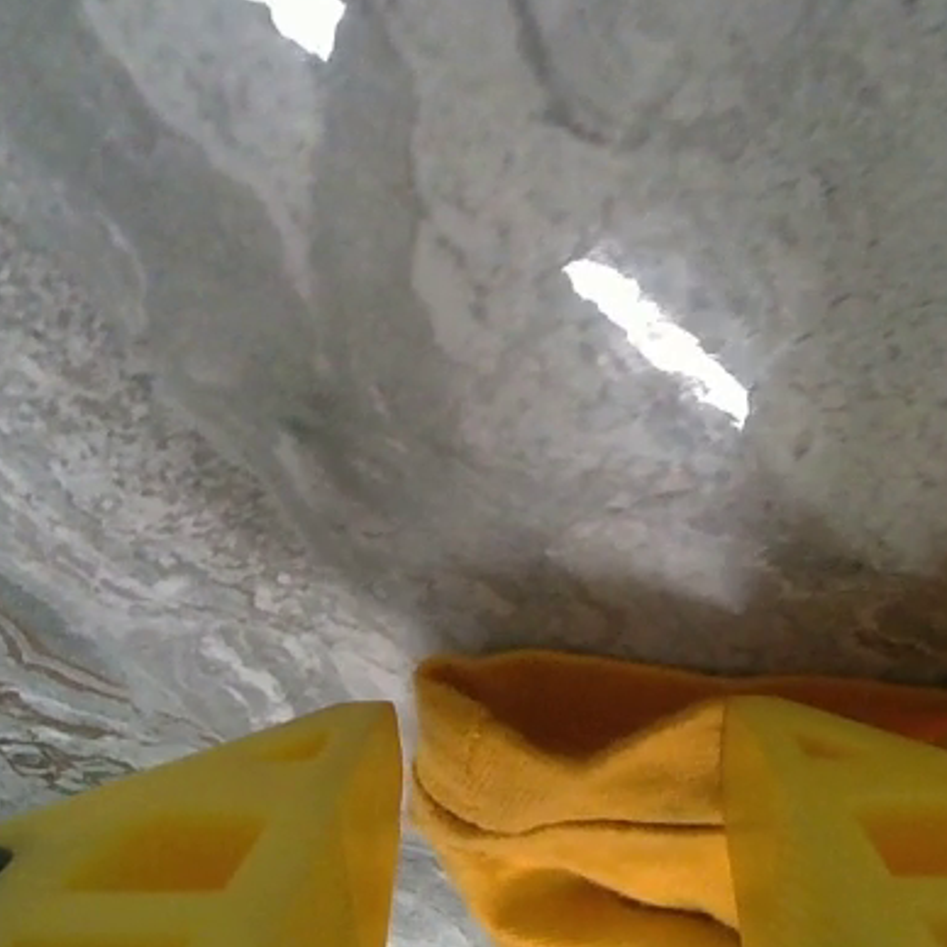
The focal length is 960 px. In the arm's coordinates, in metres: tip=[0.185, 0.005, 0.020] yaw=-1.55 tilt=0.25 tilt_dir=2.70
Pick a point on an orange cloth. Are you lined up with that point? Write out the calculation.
Orange cloth: at (565, 804)
Where the gripper would land: (564, 673)
Offset right in the image ≈ 0.001 m
Offset up in the image ≈ -0.014 m
Image right, in the arm's axes = (cos(yaw), sin(yaw)) = (cos(-1.55), sin(-1.55)) = (0.021, -1.000)
Image up, in the arm's axes = (-sin(yaw), cos(yaw)) = (1.000, 0.021)
Move = offset right * image right + offset up * image up = 0.001 * (0.021, -1.000) + (-0.014) * (1.000, 0.021) = (-0.014, -0.001) m
Goal = tip + move = (0.185, 0.005) + (-0.014, -0.001) = (0.171, 0.004) m
Distance to move = sqrt((-0.014)^2 + (-0.001)^2) = 0.014 m
Lined up (within 0.02 m)? 0.014 < 0.02, so yes
